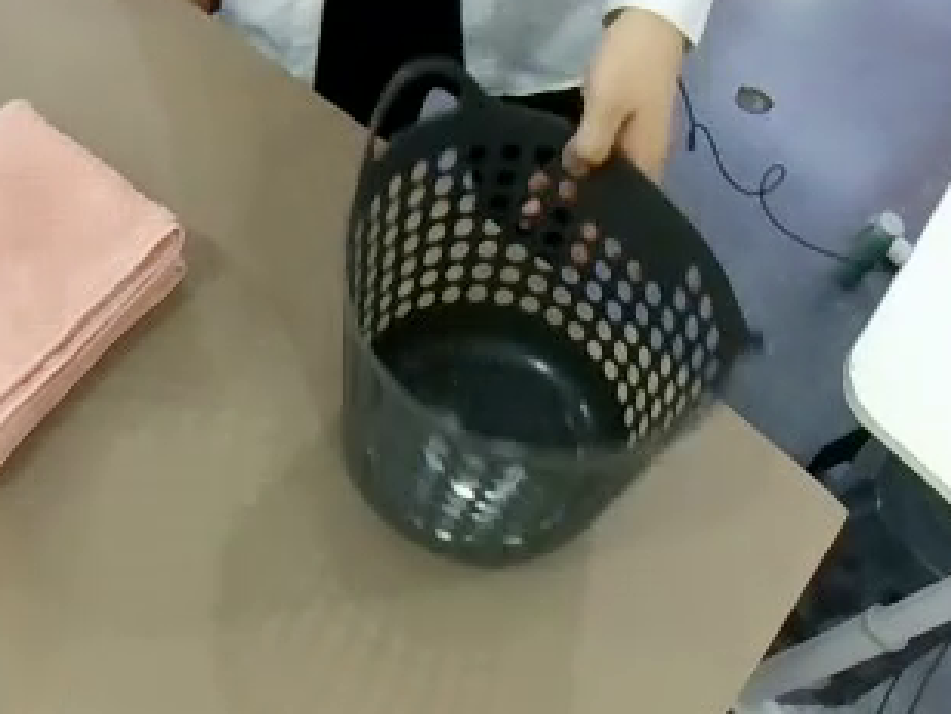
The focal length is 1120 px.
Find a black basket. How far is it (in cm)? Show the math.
Pixel: (544, 323)
Edge pixels: (378, 508), (597, 171)
Size in the image = √((597 − 378)² + (508 − 171)²) = 402 px
True size ≈ 25.8 cm
Distance = focal length × true size / size in the image = 1120 × 25.8 / 402 = 71.9 cm
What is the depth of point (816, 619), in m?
1.65
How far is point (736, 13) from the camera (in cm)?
223.3
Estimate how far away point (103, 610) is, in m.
0.72
